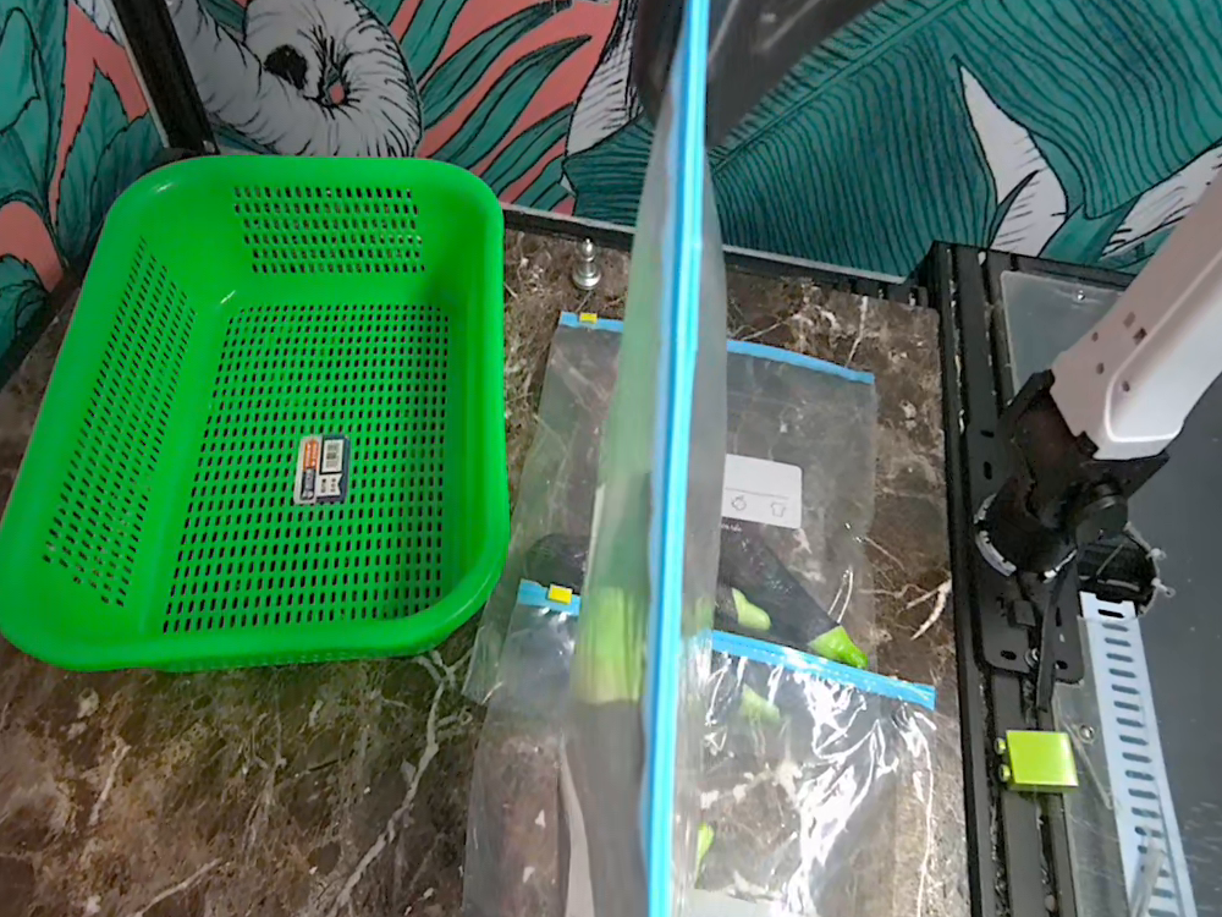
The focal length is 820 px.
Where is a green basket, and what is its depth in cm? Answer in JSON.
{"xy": [291, 320], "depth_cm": 65.7}
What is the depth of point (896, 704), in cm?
51.6
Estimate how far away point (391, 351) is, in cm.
65.0
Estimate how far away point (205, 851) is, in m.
0.454
